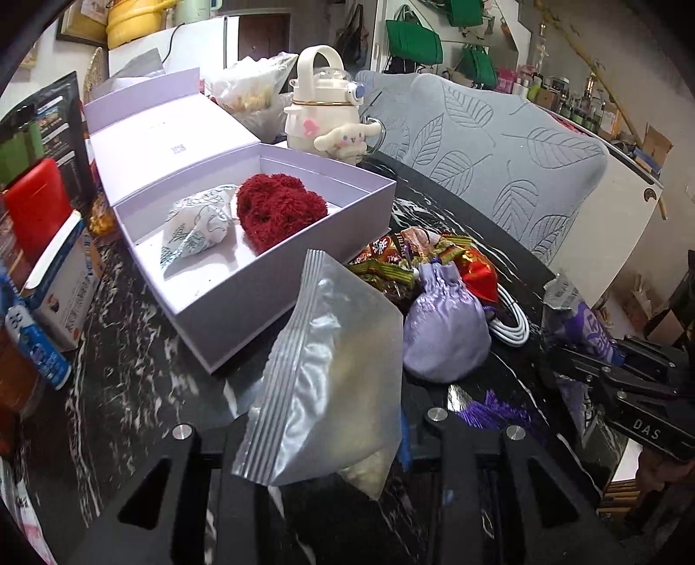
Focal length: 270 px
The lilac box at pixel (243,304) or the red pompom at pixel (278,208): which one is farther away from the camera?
red pompom
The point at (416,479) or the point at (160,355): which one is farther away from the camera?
point at (160,355)
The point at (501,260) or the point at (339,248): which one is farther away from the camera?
point at (501,260)
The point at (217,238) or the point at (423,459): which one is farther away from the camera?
point at (217,238)
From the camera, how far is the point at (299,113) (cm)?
26.0
